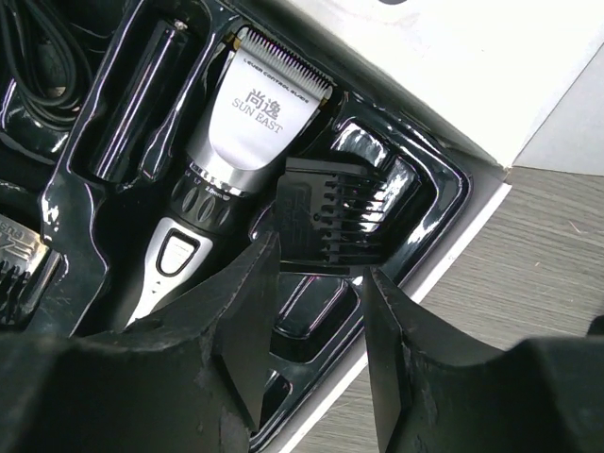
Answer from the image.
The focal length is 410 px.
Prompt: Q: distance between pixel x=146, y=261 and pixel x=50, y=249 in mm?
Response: 40

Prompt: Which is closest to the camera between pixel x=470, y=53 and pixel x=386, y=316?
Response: pixel x=386, y=316

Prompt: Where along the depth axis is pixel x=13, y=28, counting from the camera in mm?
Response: 160

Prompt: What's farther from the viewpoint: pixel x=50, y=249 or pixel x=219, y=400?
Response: pixel x=50, y=249

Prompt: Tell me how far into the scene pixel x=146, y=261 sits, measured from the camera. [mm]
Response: 181

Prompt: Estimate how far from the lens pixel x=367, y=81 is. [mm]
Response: 155

